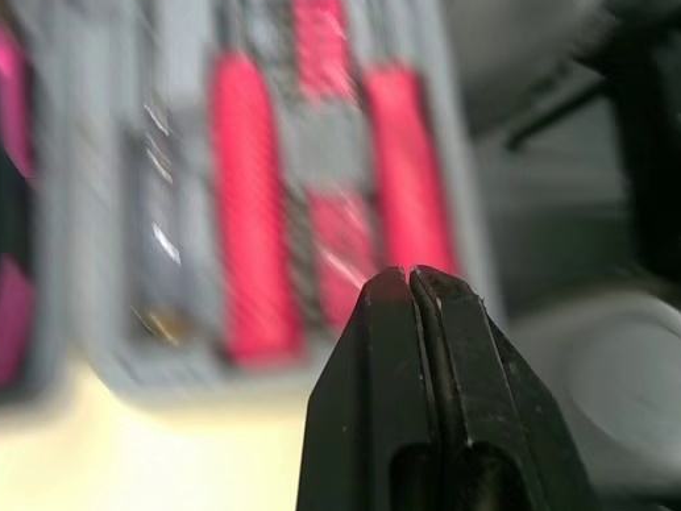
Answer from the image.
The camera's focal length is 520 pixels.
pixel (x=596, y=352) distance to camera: 26.7 cm
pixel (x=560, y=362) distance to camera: 28.2 cm
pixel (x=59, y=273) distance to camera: 15.0 cm
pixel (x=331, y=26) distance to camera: 17.1 cm
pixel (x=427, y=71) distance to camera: 16.5 cm
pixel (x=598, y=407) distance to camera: 26.3 cm
